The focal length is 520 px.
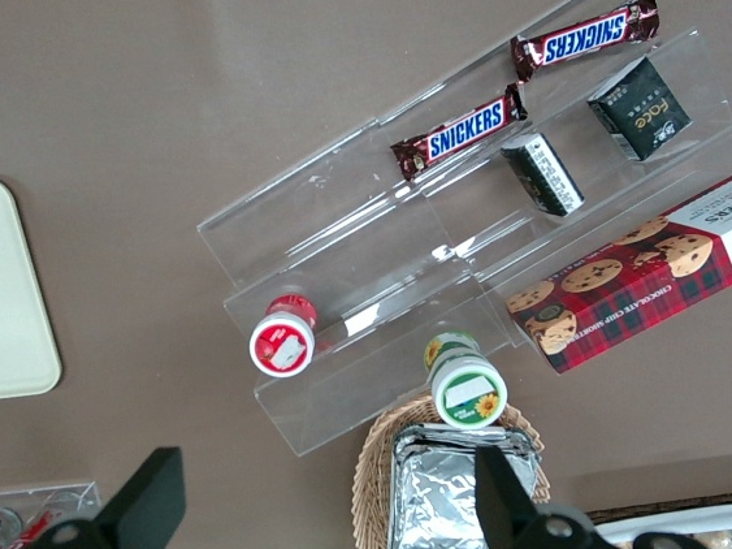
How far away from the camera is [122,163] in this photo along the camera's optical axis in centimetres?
55.0

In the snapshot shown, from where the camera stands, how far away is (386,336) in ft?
1.667

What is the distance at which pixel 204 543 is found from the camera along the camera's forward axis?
66.6 centimetres

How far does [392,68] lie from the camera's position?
534 millimetres

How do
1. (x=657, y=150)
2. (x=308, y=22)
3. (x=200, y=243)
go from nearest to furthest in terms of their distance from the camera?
(x=657, y=150)
(x=308, y=22)
(x=200, y=243)

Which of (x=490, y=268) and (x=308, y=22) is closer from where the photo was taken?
(x=308, y=22)

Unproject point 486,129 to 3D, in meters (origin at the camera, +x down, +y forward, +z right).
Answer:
(-0.136, 0.484, 0.113)

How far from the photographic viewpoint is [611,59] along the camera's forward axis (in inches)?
20.65

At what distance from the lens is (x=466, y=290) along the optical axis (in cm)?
46.2

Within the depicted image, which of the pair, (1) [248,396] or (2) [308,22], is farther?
(1) [248,396]

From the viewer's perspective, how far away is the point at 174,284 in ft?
1.908

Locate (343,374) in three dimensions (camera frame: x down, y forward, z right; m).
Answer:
(0.097, 0.505, -0.022)

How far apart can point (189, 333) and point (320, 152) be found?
0.840 feet

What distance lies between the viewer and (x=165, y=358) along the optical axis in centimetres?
60.2

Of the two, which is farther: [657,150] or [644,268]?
[657,150]

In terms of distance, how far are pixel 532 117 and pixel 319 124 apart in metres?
0.215

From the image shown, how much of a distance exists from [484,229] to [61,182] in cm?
45.9

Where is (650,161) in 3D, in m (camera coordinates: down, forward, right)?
(-0.106, 0.488, 0.268)

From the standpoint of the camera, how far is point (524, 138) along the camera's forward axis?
1.473 ft

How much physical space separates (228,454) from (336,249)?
29.1cm

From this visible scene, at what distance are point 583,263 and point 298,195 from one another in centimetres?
29.6

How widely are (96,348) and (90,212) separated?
157mm

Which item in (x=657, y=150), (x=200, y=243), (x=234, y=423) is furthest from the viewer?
(x=234, y=423)
